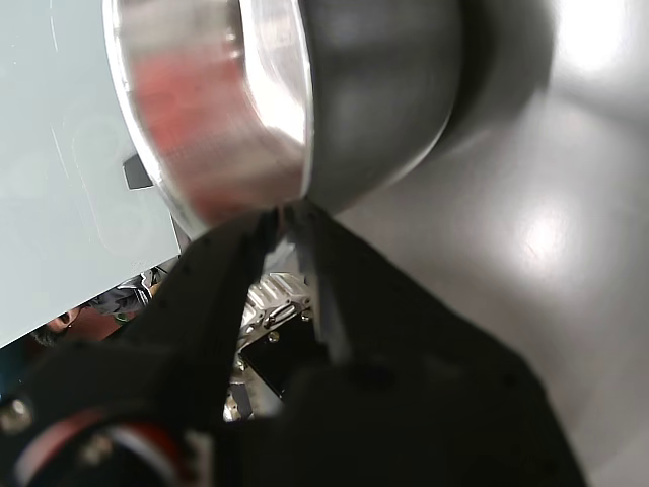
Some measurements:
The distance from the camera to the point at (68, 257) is 0.491 meters.
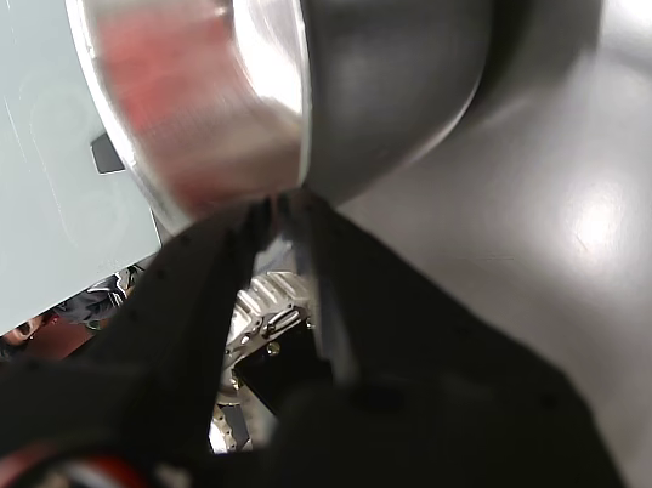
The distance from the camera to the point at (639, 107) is 0.135 meters.
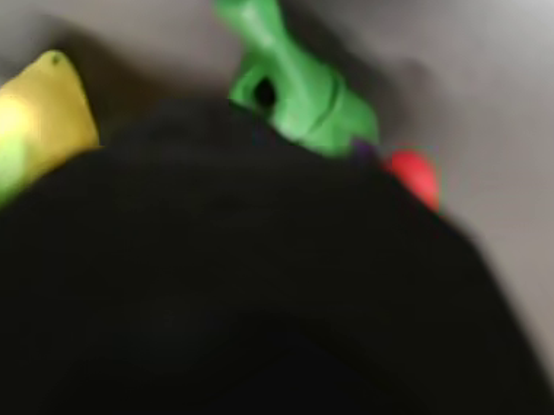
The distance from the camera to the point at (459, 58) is 0.128 meters.
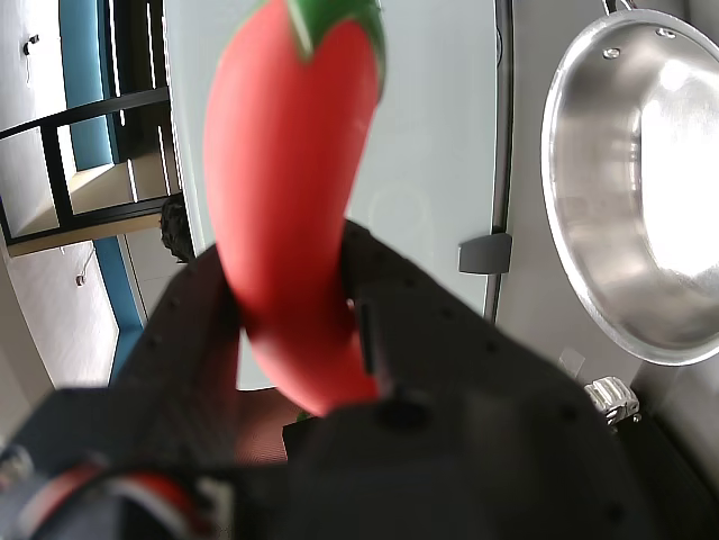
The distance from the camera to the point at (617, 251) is 0.331 meters.
